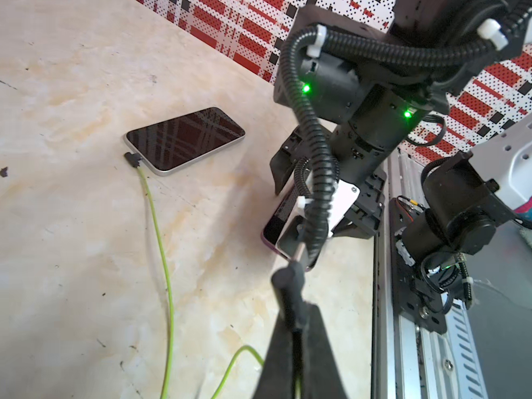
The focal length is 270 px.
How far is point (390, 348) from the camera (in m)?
0.289
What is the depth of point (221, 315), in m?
0.237
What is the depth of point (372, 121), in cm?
23.6
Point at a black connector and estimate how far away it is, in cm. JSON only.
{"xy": [132, 158], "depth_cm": 29.9}
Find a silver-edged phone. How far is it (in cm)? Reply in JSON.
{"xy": [184, 140], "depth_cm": 35.0}
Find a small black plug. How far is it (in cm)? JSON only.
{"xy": [289, 275], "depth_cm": 7.5}
